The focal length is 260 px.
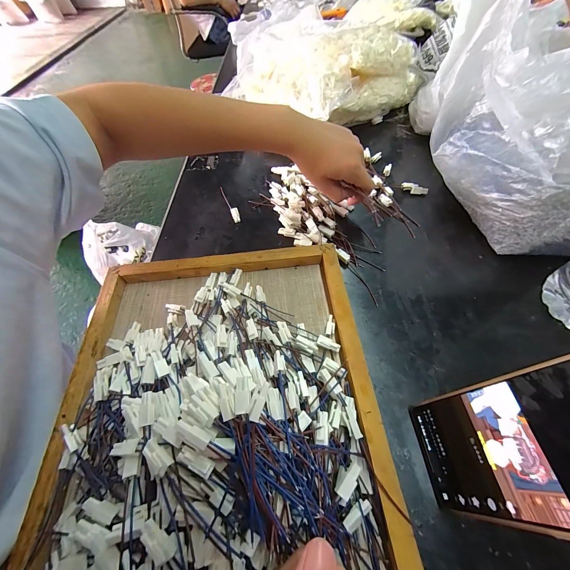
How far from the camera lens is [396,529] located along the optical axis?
0.197m

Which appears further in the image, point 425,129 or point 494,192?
point 425,129

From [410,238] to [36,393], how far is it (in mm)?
572

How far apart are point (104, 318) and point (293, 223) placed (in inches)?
10.74

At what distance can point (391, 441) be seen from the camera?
24.7 centimetres

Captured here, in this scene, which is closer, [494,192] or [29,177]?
[29,177]

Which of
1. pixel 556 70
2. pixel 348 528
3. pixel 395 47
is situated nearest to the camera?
pixel 348 528

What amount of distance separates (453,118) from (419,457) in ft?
1.414

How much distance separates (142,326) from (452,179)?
1.576ft

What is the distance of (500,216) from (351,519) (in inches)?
15.06

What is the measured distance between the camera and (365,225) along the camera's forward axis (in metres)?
0.409

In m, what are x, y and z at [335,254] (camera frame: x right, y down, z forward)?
(0.066, -0.040, 0.343)

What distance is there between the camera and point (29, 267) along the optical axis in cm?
23.8

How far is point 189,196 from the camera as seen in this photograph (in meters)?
0.462

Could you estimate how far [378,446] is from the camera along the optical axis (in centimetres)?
22.5

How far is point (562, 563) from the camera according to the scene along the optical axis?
0.651 feet

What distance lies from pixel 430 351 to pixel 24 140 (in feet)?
1.459

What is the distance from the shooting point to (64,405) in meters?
0.254

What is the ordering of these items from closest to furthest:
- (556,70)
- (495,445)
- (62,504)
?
(495,445), (62,504), (556,70)

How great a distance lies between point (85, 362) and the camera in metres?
0.278

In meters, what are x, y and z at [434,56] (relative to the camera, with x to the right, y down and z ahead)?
(0.318, -0.487, 0.559)

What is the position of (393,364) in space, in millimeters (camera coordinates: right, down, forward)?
(118, 87, 286)

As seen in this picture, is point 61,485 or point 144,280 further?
point 144,280
